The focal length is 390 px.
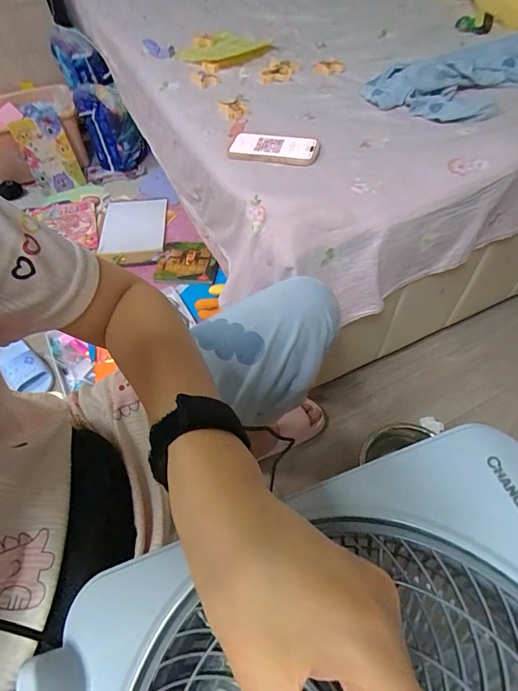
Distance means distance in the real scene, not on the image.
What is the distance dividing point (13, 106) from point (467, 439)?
1.90 meters

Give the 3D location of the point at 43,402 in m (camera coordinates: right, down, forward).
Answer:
(-0.230, 0.061, 0.422)

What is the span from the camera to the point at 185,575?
0.26 m

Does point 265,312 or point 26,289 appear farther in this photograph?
point 265,312

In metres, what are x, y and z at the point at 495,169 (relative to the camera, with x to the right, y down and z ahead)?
(0.390, -0.290, 0.651)

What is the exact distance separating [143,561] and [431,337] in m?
0.96

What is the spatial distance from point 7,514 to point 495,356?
1.07 metres

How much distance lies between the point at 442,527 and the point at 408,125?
75.9cm

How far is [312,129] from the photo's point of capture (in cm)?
76.2

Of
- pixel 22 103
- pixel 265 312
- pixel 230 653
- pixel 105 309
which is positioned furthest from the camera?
pixel 22 103

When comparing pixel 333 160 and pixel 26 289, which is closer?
pixel 26 289

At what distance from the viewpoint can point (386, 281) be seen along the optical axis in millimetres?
699

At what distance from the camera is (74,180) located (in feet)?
4.86

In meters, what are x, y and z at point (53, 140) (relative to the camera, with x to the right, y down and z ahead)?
(-0.753, -0.753, 1.449)

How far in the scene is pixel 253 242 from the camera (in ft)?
2.17

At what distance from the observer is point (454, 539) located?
0.24 meters

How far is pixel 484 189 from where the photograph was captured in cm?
65.2

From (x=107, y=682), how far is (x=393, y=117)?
92.5 cm

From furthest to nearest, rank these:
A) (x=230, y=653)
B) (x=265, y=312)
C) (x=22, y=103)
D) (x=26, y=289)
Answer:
(x=22, y=103) → (x=265, y=312) → (x=26, y=289) → (x=230, y=653)

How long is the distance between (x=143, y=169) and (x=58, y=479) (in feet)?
4.77

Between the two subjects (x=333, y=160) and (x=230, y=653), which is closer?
(x=230, y=653)

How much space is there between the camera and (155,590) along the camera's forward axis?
0.26 meters

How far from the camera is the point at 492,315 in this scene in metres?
1.09
